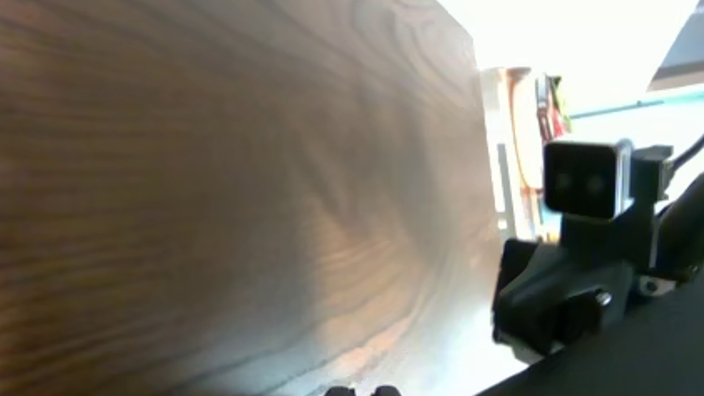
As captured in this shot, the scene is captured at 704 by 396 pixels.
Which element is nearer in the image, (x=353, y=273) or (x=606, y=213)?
(x=606, y=213)

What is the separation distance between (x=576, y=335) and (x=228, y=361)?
0.553 feet

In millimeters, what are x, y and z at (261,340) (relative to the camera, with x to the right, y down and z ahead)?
(-44, 70, 266)

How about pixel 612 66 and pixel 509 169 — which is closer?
pixel 509 169

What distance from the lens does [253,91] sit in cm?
28.8

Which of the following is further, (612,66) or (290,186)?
(612,66)

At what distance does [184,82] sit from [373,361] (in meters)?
0.24

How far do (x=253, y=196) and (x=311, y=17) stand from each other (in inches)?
5.89

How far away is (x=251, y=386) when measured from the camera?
254 millimetres

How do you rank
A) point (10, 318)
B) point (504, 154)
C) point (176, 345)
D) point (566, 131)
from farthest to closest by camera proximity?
point (566, 131) > point (504, 154) > point (176, 345) > point (10, 318)

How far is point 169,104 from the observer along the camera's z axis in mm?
229

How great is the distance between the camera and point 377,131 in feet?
1.48

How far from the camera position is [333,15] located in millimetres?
400

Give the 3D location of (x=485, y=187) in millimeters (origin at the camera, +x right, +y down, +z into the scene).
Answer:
(217, -16, 882)

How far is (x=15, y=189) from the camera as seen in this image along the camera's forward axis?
0.531ft

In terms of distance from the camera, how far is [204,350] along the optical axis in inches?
8.97

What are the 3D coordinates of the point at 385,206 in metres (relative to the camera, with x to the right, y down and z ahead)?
(0.028, 0.007, 0.447)

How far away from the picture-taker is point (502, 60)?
1.16 m

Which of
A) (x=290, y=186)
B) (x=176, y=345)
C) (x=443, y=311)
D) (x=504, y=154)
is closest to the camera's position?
(x=176, y=345)

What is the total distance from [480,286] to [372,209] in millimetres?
389

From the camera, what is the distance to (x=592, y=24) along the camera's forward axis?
1040 millimetres

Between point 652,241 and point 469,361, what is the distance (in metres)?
0.40

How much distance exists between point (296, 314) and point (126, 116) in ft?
0.48
